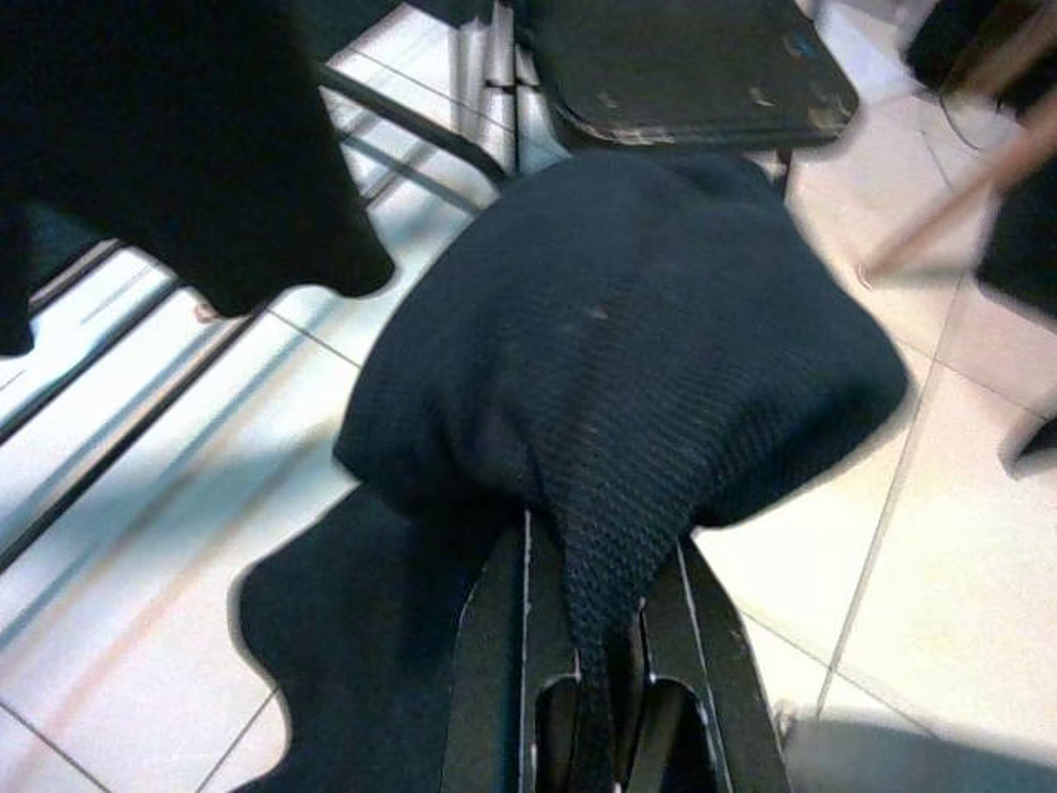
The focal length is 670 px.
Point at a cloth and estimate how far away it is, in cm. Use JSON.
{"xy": [630, 359], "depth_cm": 8.1}
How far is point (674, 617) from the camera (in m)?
0.070
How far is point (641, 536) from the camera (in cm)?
7.3
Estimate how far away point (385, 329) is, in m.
0.119
